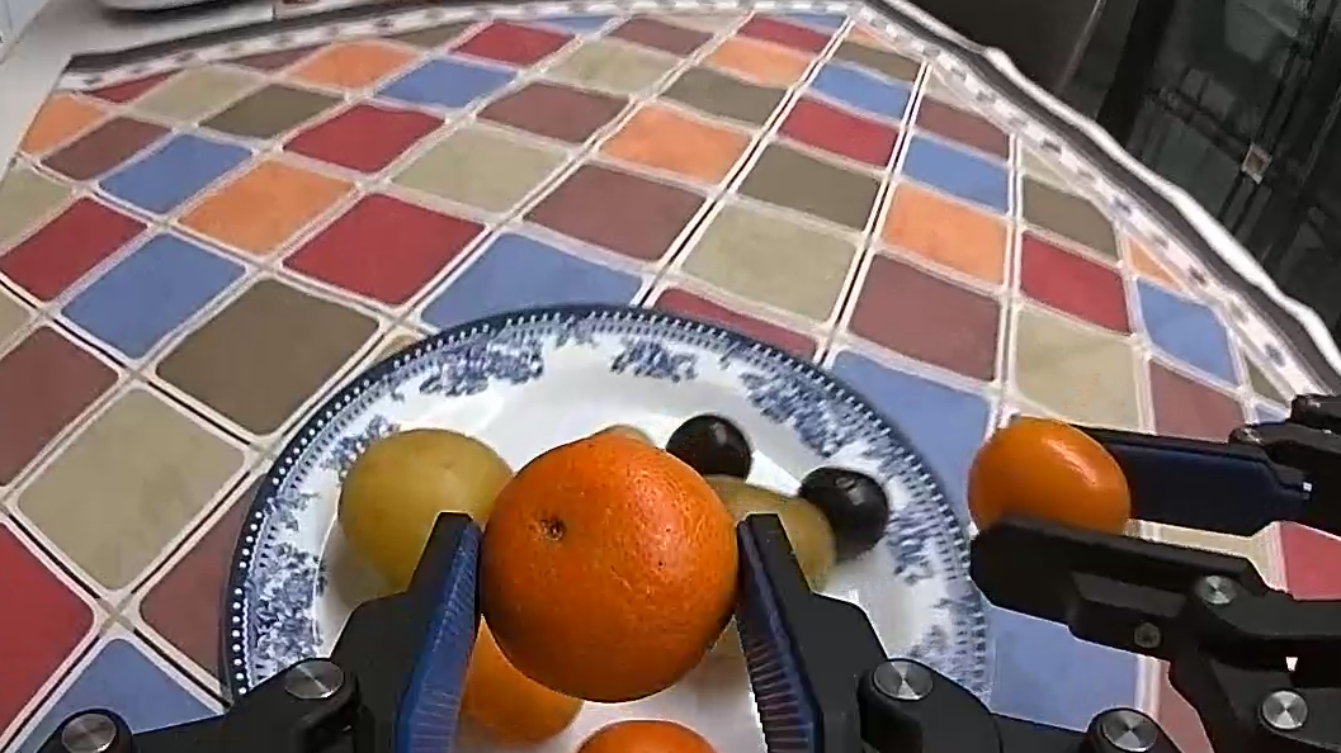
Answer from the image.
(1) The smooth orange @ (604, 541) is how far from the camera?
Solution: 10.0 centimeters
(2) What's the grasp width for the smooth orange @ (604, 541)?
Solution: 3.6 centimeters
